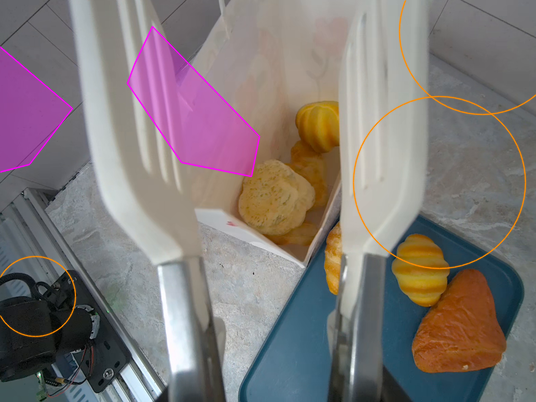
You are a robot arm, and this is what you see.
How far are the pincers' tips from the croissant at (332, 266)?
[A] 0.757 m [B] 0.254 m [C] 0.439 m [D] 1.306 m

[B]

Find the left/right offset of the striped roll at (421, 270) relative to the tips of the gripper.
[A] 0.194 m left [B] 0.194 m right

[B]

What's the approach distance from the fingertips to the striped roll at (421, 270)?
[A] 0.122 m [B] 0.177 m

[B]

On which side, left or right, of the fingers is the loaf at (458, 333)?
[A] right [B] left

[A]

